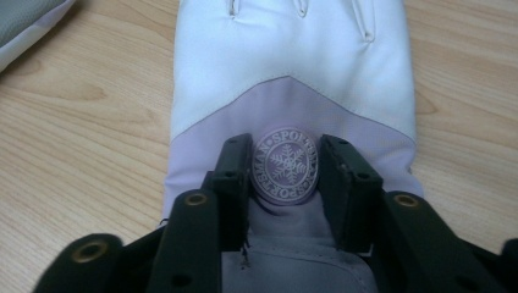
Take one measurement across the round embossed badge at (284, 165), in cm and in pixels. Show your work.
Actual size ≈ 2.7 cm
Edges: (284, 128), (284, 204)
Size in the image = 204 - 128 = 76 px
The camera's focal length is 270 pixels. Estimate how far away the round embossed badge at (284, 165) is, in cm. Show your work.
Distance = focal length * actual size / size in the image = 270 * 2.7 / 76 = 9.6 cm
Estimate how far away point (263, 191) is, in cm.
9.4
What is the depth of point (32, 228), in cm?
12.1
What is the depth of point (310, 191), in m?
0.09
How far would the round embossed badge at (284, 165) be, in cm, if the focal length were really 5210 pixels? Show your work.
Distance = focal length * actual size / size in the image = 5210 * 2.7 / 76 = 185.1 cm
